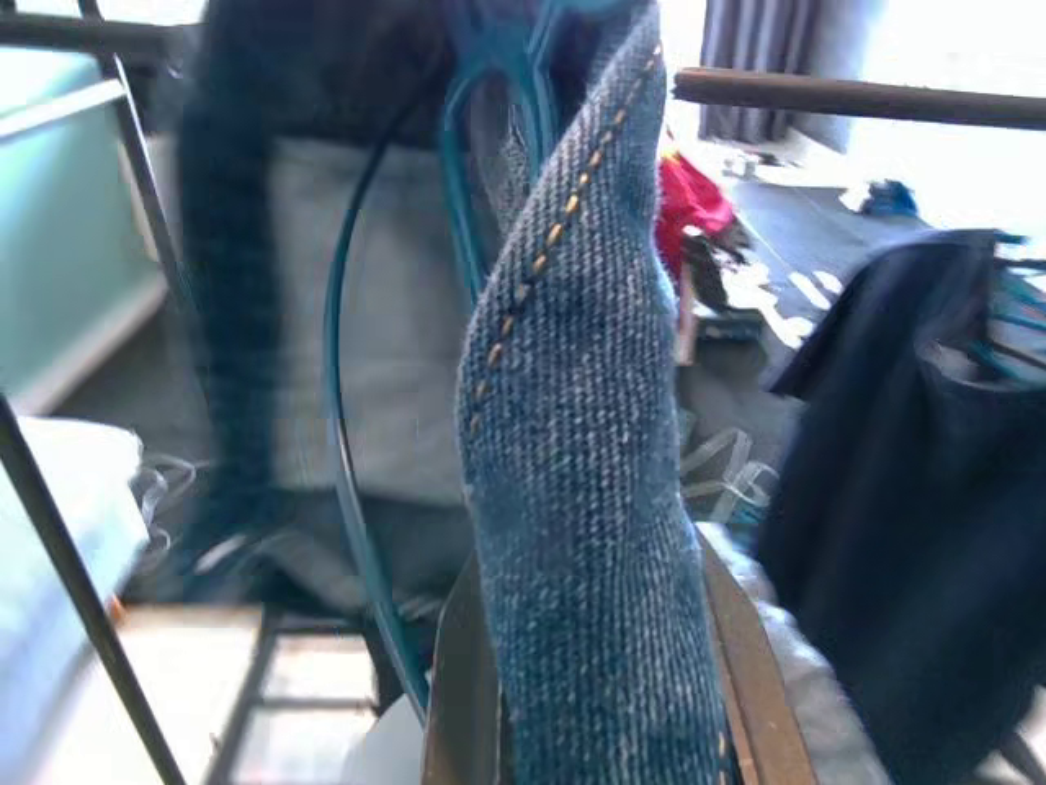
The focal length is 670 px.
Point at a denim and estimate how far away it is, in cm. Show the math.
Position in the image: (590, 556)
Edges: (457, 418), (672, 396)
Size in the image = sqrt((672 - 457)**2 + (418 - 396)**2) = 216 px
Actual size ~ 2.1 cm
Depth = focal length * actual size / size in the image = 670 * 2.1 / 216 = 6.5 cm
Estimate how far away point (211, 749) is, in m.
0.855
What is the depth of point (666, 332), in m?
0.067
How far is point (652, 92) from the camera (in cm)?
6.8
